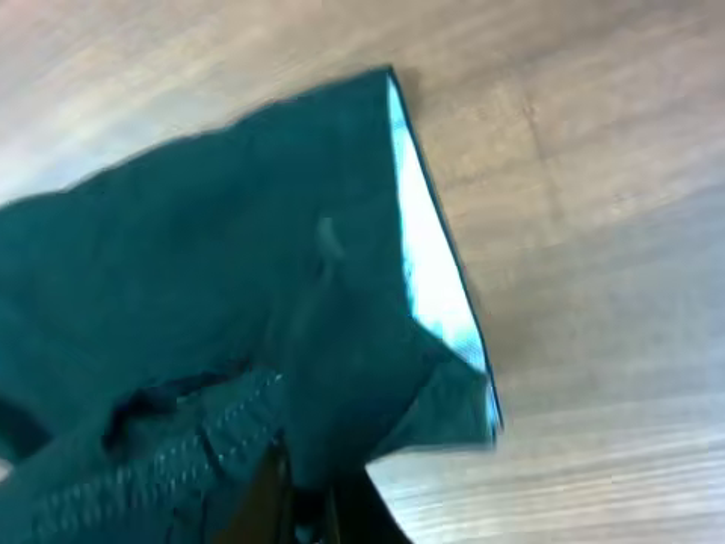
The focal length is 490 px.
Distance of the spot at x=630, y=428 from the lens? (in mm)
It's 283 mm away.
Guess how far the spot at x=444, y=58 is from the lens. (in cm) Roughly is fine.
Maybe 32 cm.
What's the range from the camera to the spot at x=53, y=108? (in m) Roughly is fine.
Its depth is about 0.41 m.
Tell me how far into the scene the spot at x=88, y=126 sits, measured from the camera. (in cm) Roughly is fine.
I'd say 40 cm.
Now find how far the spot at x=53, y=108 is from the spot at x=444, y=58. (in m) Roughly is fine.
About 0.34 m, straight-line.
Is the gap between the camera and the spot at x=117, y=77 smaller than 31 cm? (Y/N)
N
